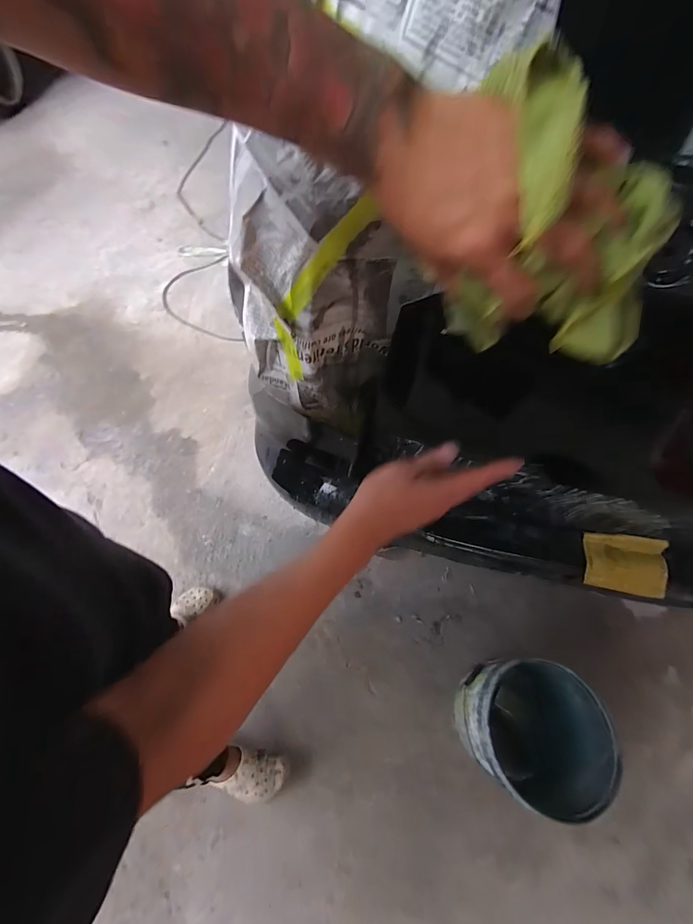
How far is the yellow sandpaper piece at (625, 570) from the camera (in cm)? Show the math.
Edge pixels: (585, 567), (667, 567)
Physical size ≈ 14.3 cm
Size in pixels = 667 - 585 = 82 px
Focal length ≈ 370 px
Distance = focal length × physical size / size in pixels = 370 × 14.3 / 82 = 64.5 cm
